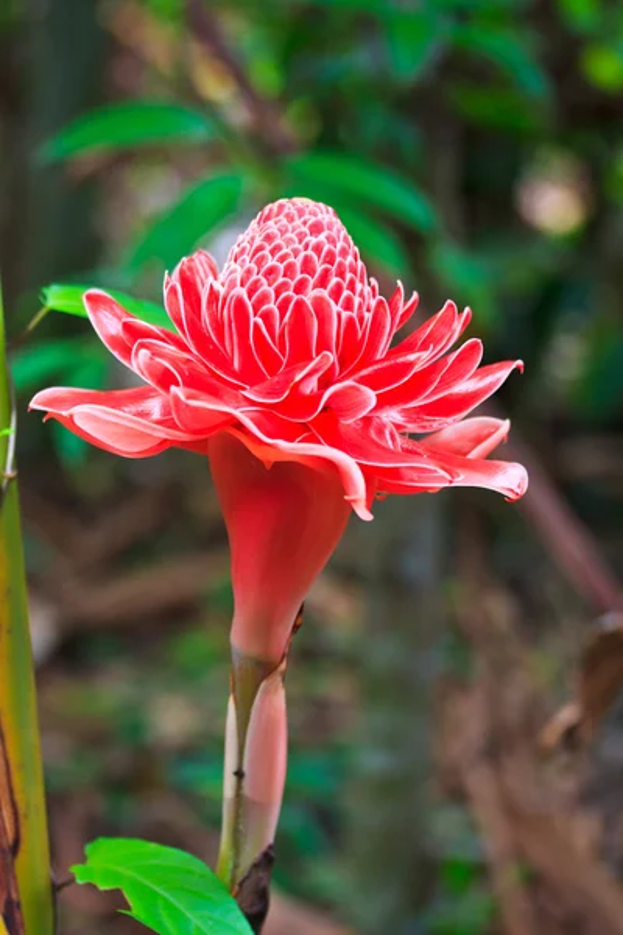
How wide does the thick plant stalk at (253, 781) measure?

18 millimetres.

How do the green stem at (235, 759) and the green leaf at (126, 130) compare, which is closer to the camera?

The green stem.

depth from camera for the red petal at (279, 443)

404 millimetres.

